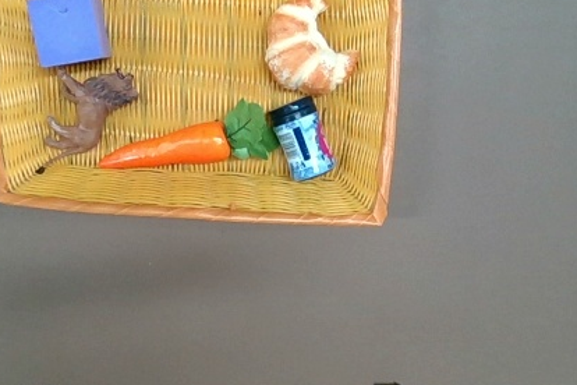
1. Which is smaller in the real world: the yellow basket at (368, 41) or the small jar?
small jar
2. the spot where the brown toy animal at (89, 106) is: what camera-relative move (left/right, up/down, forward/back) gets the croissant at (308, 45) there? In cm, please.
left 22.1, down 5.6 and forward 2.5
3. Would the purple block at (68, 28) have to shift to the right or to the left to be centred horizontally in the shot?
right
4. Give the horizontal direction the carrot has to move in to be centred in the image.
right
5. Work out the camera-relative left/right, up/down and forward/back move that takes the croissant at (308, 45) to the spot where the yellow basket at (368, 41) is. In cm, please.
right 6.1, up 0.7 and forward 0.9
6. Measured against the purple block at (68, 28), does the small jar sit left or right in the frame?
right
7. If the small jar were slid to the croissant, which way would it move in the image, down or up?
up
